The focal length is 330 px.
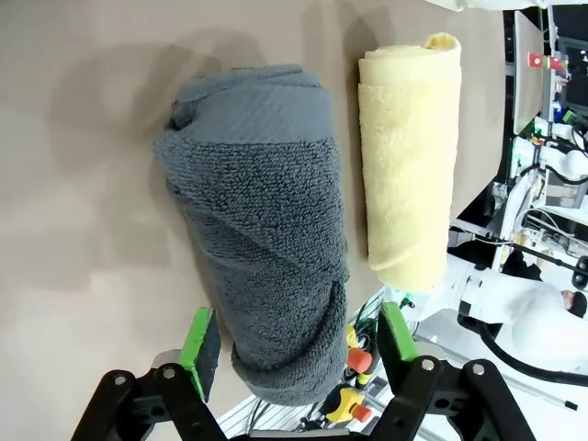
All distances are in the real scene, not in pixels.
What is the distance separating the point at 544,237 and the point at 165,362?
4511 mm

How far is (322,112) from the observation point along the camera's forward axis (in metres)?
0.134

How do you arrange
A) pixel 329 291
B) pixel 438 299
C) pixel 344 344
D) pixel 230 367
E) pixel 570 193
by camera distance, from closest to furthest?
pixel 329 291 → pixel 344 344 → pixel 230 367 → pixel 438 299 → pixel 570 193

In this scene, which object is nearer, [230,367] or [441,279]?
[230,367]

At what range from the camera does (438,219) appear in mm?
253

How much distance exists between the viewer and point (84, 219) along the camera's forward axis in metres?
0.140

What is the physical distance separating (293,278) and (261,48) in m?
0.135

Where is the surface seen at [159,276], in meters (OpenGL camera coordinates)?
(-0.076, -0.028, -0.177)

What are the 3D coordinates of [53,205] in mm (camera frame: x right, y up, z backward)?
(-111, 10, -127)

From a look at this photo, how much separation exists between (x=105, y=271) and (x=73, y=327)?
38 mm

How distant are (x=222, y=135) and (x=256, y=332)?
102mm

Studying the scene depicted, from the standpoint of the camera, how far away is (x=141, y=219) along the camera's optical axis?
0.528ft

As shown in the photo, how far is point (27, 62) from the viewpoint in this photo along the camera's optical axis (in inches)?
3.84

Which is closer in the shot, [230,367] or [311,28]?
[311,28]

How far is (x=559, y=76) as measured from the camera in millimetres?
2500

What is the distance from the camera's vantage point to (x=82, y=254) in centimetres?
14.2

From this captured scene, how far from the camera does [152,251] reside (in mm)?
170

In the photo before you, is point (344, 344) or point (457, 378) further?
point (344, 344)

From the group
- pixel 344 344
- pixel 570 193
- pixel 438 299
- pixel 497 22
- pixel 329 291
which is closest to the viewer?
pixel 329 291

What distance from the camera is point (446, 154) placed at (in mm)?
232

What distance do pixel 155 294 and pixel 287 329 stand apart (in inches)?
3.09

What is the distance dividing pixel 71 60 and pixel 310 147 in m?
0.116

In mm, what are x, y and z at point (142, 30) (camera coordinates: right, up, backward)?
(-73, 95, -130)
